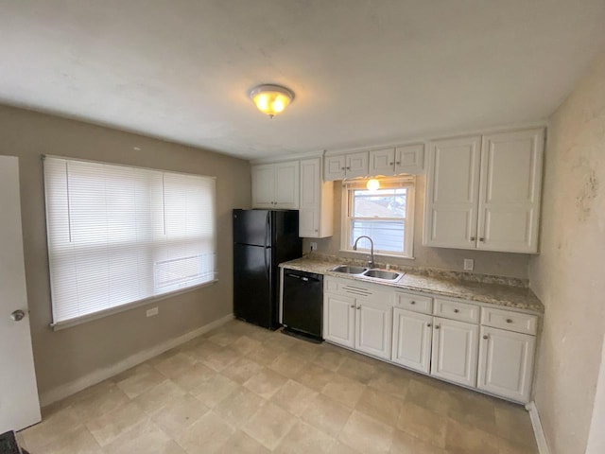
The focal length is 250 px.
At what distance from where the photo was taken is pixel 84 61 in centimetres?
134

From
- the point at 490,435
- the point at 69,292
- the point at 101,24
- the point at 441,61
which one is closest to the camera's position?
the point at 101,24

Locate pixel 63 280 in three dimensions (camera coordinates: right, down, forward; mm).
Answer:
(-2070, 463, 2180)

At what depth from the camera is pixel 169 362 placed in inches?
107

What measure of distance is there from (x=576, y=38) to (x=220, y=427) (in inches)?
122

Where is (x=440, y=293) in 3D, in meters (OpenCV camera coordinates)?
(1.29, 0.62, 2.34)

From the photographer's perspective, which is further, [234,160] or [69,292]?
[234,160]

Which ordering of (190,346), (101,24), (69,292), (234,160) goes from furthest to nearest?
1. (234,160)
2. (190,346)
3. (69,292)
4. (101,24)

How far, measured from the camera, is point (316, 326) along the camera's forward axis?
3143 millimetres

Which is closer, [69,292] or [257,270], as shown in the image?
[69,292]

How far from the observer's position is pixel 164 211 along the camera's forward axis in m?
2.89

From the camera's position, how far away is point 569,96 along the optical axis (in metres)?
1.65

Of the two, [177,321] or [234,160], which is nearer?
[177,321]

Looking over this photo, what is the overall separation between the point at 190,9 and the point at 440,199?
247 centimetres

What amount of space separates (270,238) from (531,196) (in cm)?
266

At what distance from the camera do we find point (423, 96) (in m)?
1.69

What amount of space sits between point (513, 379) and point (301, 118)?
2.83 metres

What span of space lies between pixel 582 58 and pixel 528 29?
18.6 inches

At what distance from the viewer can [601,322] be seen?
1153mm

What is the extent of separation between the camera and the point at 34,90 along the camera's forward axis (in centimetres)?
166

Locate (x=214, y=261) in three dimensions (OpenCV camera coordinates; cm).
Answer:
(-122, 48, 347)

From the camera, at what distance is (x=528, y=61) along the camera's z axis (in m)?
1.29

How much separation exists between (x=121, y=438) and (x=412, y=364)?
8.30 feet
